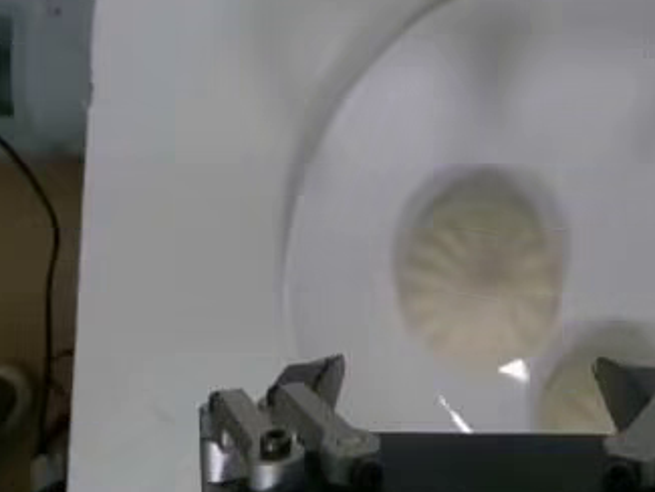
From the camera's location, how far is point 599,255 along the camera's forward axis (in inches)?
12.58

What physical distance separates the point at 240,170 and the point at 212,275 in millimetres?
54

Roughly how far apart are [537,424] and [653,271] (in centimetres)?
9.9

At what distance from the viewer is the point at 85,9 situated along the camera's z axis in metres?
0.851

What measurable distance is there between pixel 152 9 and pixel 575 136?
219mm

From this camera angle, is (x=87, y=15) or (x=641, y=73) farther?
(x=87, y=15)

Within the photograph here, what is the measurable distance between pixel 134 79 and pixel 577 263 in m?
0.239

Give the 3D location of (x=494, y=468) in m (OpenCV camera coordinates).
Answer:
(0.039, 0.051, 0.150)

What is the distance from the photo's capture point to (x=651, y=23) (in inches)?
11.73

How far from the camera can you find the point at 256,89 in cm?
33.4

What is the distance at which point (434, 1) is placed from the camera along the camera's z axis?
12.62 inches

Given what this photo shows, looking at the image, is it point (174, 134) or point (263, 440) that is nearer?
point (263, 440)

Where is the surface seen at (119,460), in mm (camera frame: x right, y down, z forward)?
(-102, 107, 359)

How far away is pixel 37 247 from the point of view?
3.687 ft

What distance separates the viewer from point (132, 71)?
341 mm

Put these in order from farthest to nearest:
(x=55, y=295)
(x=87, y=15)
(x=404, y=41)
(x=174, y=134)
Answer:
(x=55, y=295)
(x=87, y=15)
(x=174, y=134)
(x=404, y=41)

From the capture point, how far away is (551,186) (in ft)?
1.044

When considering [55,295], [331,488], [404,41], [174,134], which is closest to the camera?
[331,488]

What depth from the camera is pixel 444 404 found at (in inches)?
13.17

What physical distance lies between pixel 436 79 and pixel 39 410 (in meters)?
1.036

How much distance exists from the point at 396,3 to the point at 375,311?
15.4 centimetres

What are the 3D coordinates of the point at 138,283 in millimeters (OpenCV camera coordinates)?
(-92, 18, 350)
